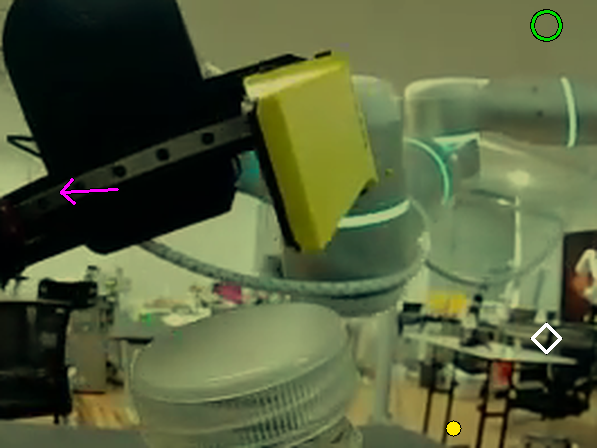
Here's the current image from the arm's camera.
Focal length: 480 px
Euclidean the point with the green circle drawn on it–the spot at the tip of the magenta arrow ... 277cm
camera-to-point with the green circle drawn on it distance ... 223cm
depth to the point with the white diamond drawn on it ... 318cm
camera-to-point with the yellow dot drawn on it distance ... 303cm
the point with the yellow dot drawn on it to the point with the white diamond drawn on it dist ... 98cm
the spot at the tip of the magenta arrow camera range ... 15cm
